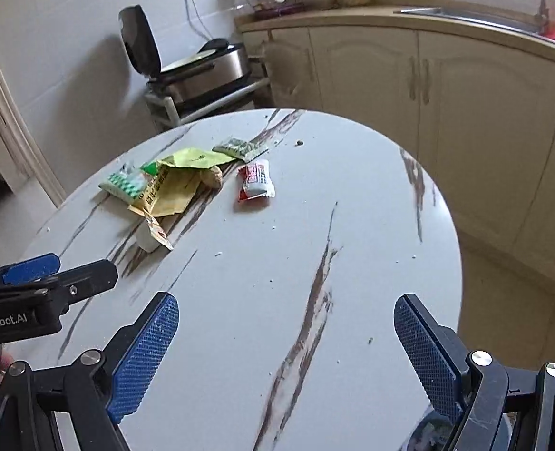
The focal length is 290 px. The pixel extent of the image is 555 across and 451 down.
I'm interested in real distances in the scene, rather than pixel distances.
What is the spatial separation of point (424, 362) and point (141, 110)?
3.957 feet

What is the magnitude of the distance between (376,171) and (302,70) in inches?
35.68

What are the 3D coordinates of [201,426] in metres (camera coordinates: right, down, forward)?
(-0.045, 0.118, 0.138)

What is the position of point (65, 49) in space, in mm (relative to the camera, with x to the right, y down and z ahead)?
(-762, -618, 691)

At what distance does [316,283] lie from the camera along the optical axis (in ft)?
0.644

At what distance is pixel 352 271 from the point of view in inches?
7.71

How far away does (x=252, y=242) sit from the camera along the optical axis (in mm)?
238

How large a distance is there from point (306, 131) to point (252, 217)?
16.0cm

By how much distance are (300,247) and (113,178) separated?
29.3 cm

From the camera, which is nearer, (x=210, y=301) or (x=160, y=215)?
(x=210, y=301)

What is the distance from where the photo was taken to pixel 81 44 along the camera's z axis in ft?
2.377

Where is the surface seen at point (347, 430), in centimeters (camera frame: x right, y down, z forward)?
(3.6, 10.7, 12.2)

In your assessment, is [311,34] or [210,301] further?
[311,34]

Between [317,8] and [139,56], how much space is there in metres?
0.837

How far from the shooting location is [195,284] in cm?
21.9

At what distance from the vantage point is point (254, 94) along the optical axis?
3.423 ft

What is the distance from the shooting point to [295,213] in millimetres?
251

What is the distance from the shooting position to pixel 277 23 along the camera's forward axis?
0.926 meters

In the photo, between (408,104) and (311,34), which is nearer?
(408,104)

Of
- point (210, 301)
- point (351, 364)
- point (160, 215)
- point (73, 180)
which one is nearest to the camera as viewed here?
point (351, 364)

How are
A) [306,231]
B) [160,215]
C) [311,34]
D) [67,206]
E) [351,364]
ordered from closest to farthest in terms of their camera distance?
[351,364] < [306,231] < [160,215] < [67,206] < [311,34]

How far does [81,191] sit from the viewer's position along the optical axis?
16.43 inches

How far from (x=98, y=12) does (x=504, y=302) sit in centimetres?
174.6
